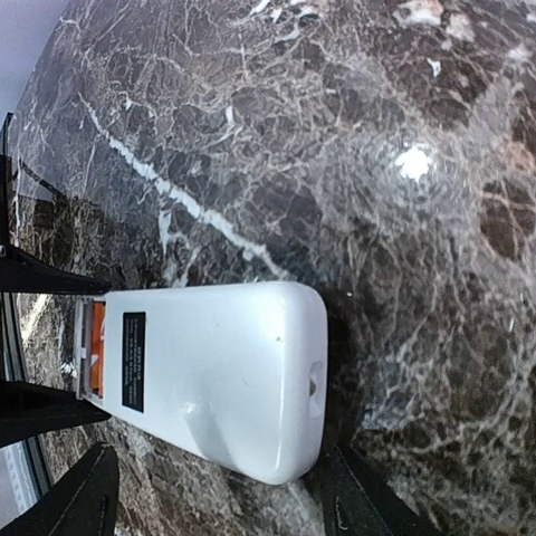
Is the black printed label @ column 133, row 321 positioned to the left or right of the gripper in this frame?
left
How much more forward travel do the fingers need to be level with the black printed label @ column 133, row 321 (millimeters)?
55
